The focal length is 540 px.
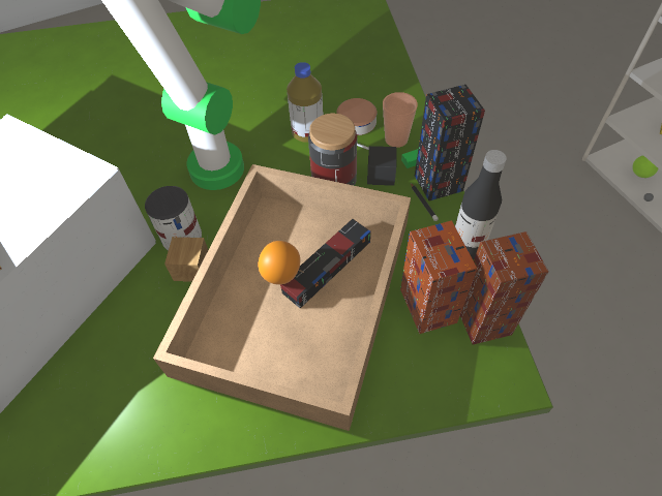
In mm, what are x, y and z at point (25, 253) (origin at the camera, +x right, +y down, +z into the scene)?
(-428, 8, 758)

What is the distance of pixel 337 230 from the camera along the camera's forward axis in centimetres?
100.7

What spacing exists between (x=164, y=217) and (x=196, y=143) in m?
0.175

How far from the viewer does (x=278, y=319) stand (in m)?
0.907

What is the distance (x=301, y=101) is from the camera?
105.3 cm

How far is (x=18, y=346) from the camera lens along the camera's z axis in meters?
0.810

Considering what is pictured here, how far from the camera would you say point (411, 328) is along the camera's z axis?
2.938 feet

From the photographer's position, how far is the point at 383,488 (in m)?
1.438

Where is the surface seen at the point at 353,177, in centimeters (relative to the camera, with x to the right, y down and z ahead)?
(4.3, -13.6, 103.6)

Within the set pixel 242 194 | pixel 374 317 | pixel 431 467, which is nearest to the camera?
pixel 374 317

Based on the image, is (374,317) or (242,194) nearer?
(374,317)

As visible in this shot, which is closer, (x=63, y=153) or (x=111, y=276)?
(x=63, y=153)

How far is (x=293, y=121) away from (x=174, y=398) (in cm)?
58.6

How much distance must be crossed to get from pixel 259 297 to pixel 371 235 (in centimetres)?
23.6

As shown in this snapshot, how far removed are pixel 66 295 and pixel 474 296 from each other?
0.635 meters

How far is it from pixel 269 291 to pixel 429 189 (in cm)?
35.7

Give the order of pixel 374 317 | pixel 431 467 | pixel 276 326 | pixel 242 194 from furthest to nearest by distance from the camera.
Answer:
pixel 431 467 > pixel 242 194 > pixel 276 326 > pixel 374 317

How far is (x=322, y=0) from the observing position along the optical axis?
1.434m

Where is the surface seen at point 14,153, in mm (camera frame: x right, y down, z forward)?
(-507, -152, 868)

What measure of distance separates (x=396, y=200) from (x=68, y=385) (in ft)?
2.023

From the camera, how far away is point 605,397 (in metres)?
1.558

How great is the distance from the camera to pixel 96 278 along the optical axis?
0.902 metres
